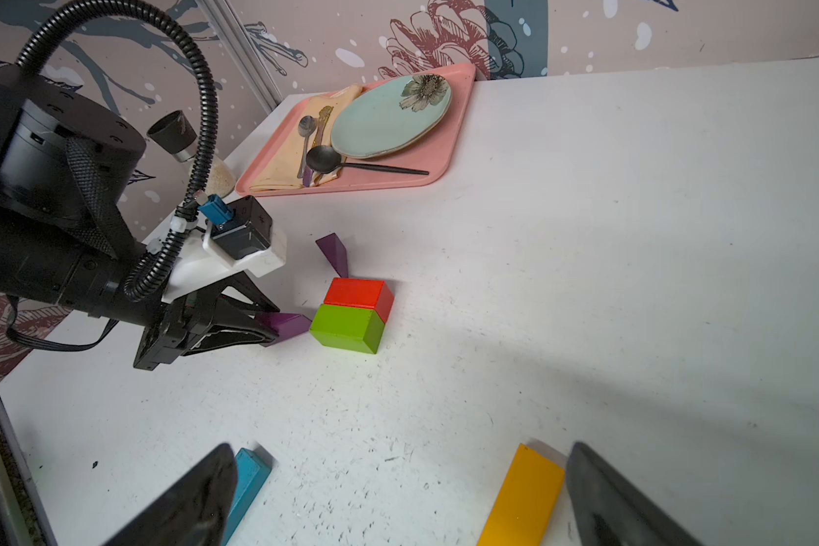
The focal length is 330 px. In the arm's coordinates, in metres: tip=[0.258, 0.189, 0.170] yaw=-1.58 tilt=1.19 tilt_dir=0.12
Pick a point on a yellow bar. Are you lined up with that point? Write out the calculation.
Yellow bar: at (518, 505)
Spot straight below the gripper: (477, 522)
Error right in the picture ≈ 0.027 m
Error up in the picture ≈ 0.006 m
Picture right, in the arm's axes = (cos(yaw), sin(yaw)) = (cos(-1.58), sin(-1.58)) = (-0.009, -1.000)
Picture up, in the arm's axes = (-sin(yaw), cos(yaw)) = (1.000, -0.009)
Move = error right · picture right + error up · picture up = 0.027 · (-0.009, -1.000) + 0.006 · (1.000, -0.009) = (0.006, -0.027) m
New position = tip + move = (0.258, 0.189) + (0.006, -0.027) = (0.264, 0.162) m
Length of the move = √(0.006² + (-0.027)²) = 0.028 m
Lined up (within 0.02 m)? 0.028 ≥ 0.02, so no
